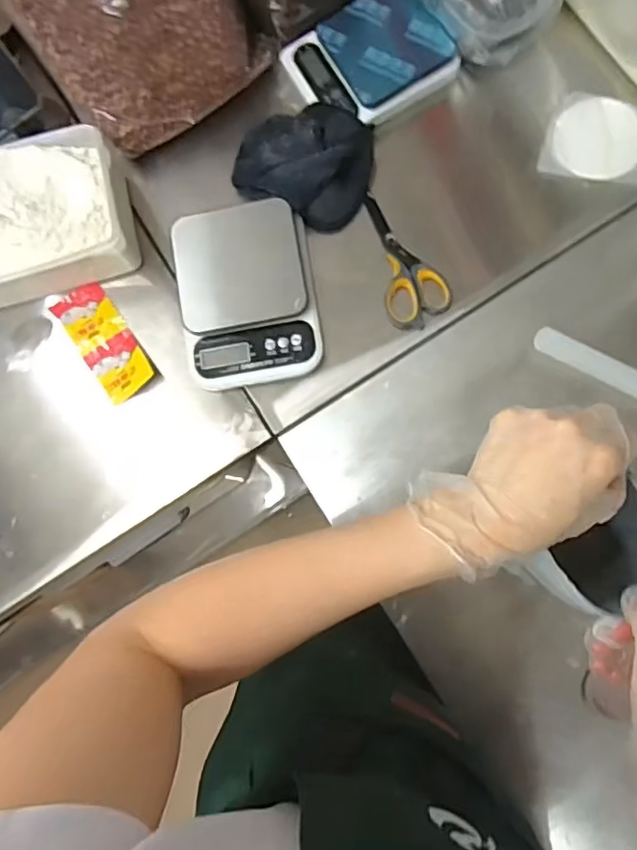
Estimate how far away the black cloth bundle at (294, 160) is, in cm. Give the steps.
Endpoints: (232, 168), (374, 168)
True span ≈ 15.9 cm
Apparent span = 374 - 232 = 142 px
Focal length ≈ 580 px
Distance from the camera = focal length × true span / apparent span = 580 × 15.9 / 142 = 64.9 cm
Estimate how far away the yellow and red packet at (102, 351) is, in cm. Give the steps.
Endpoints: (67, 292), (139, 392)
True span ≈ 14.1 cm
Apparent span = √((139 - 67)² + (392 - 292)²) = 123 px
Distance from the camera = focal length × true span / apparent span = 580 × 14.1 / 123 = 66.5 cm
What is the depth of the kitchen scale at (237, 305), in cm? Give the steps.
Endpoints: (229, 206), (261, 383)
True span ≈ 19.9 cm
Apparent span = √((261 - 229)² + (383 - 206)²) = 180 px
Distance from the camera = focal length × true span / apparent span = 580 × 19.9 / 180 = 64.1 cm
